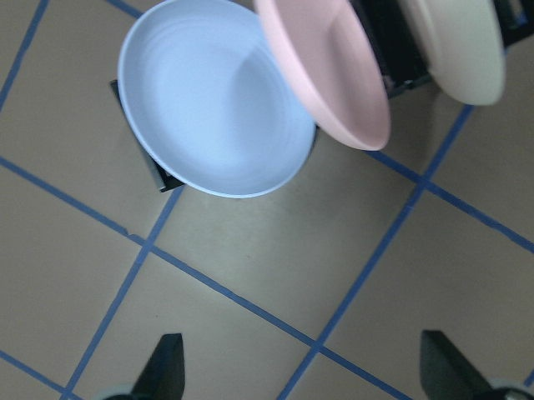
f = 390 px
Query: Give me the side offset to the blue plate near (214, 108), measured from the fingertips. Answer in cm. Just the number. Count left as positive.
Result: 7.2
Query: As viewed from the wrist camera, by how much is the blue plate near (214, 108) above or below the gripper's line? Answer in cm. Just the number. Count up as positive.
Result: 12.6
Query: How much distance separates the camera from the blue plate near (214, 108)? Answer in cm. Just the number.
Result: 40.4
